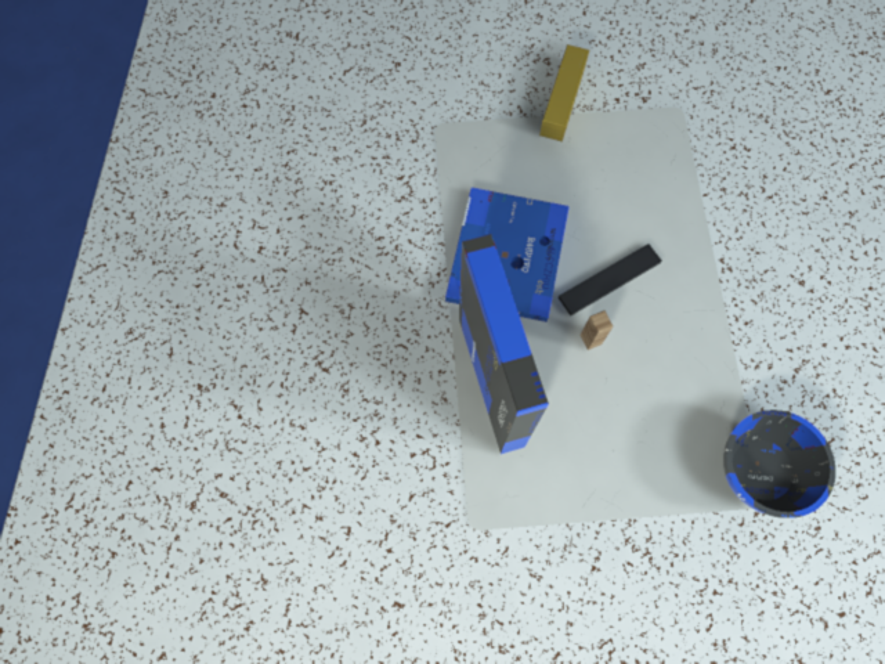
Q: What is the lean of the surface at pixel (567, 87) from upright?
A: about 89°
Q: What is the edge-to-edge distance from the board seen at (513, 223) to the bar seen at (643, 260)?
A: about 0.006 meters
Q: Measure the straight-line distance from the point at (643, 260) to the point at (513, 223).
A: about 0.126 meters
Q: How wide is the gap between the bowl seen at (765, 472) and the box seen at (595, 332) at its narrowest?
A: about 0.127 meters
